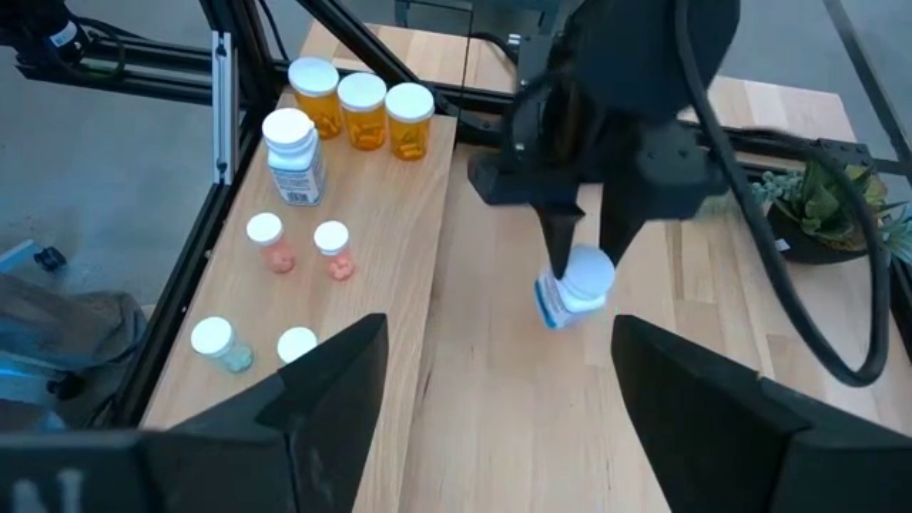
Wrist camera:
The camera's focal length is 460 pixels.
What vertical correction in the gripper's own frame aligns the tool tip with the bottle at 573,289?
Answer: 9.4 cm down
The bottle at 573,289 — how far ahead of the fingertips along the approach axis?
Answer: 22.0 cm
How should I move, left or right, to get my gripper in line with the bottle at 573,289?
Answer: Right
